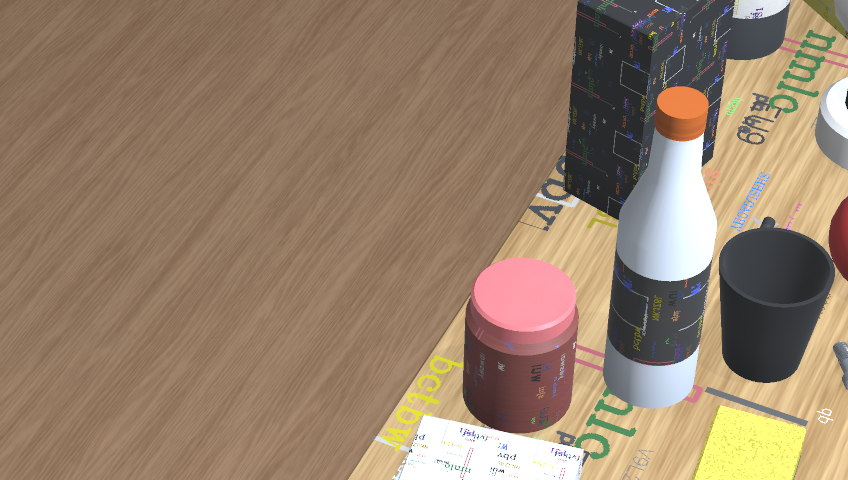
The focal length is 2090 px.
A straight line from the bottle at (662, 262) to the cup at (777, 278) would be 0.5 feet long.
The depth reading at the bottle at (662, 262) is 4.2 feet.
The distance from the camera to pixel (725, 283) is 4.4 feet.
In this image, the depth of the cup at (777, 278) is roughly 4.5 feet.
